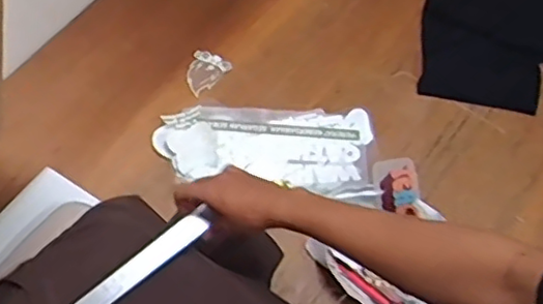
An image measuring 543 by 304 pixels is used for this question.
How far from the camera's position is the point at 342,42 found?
1109mm

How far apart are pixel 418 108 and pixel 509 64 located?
18.3 centimetres

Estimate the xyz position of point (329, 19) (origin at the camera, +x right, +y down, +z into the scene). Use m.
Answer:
(0.099, -0.229, 1.136)

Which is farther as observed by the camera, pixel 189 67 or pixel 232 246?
pixel 189 67

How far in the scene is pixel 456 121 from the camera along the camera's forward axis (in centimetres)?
102.6

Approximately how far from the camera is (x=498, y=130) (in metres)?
1.036

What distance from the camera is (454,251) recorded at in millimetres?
574

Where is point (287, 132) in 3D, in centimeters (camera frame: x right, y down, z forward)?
(2.4, -2.9, 100.7)

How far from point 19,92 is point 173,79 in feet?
0.778

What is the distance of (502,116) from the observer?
1.048 meters

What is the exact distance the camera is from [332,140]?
100.6 centimetres

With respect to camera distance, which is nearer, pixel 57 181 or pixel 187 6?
pixel 57 181

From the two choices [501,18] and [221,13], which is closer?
[221,13]

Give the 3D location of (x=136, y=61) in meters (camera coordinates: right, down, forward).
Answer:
(-0.224, -0.150, 1.093)

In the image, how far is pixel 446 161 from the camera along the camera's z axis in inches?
40.10

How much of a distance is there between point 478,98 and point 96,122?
2.144 ft

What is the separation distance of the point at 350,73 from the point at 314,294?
1.259 ft

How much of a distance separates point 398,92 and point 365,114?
98 millimetres

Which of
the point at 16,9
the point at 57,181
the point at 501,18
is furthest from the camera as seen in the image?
the point at 501,18

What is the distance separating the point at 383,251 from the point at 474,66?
0.618 m

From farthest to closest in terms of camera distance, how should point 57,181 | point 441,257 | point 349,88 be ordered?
point 349,88
point 57,181
point 441,257

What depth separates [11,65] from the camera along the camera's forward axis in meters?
1.009

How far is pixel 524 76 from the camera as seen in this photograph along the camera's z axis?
110.5 centimetres
